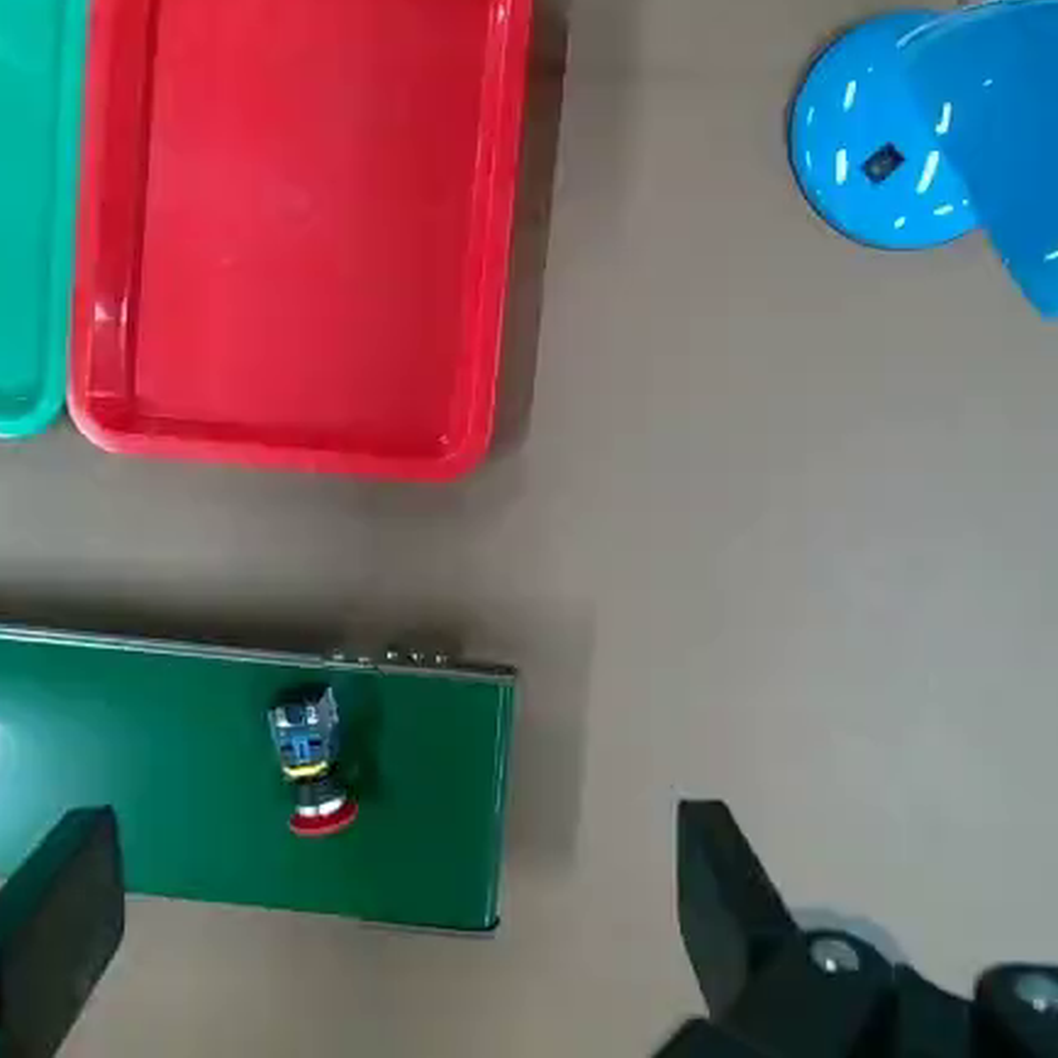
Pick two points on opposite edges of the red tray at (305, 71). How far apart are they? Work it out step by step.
Actual span ≈ 26.2 cm
Edge pixels: (83, 171), (513, 204)
Apparent span = √((513 - 83)² + (204 - 171)²) = 431 px
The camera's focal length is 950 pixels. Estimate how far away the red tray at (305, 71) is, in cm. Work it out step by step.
Distance from the camera = focal length · actual span / apparent span = 950 · 26.2 / 431 = 57.7 cm
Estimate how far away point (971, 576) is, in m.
0.591
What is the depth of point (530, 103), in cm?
58.3
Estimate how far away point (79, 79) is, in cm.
56.8
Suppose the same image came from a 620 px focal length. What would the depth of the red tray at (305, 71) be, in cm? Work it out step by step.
Distance from the camera = focal length · actual span / apparent span = 620 · 26.2 / 431 = 37.7 cm
